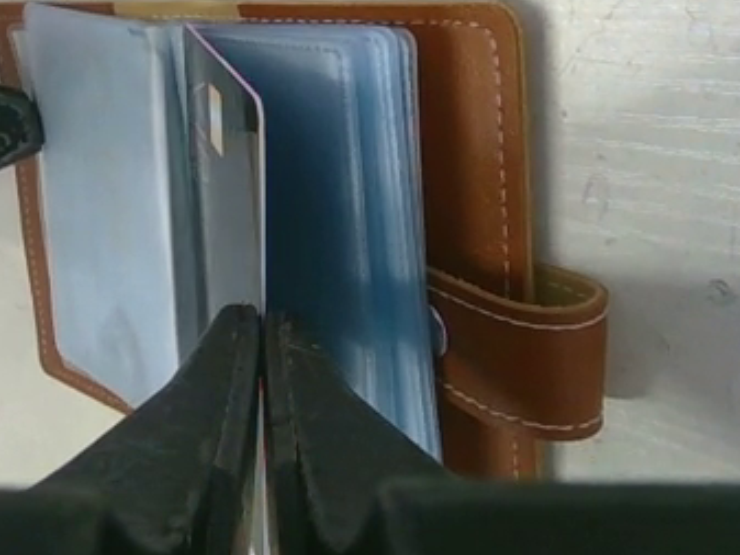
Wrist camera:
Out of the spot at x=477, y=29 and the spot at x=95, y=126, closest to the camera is the spot at x=477, y=29.
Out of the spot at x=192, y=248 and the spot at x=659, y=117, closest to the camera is the spot at x=659, y=117.
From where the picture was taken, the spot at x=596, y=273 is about 15.0 cm away.
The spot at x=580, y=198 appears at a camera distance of 14.6 cm.
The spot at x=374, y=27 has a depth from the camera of 14.7 cm.
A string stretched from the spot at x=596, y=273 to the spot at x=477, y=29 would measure 4.1 cm.
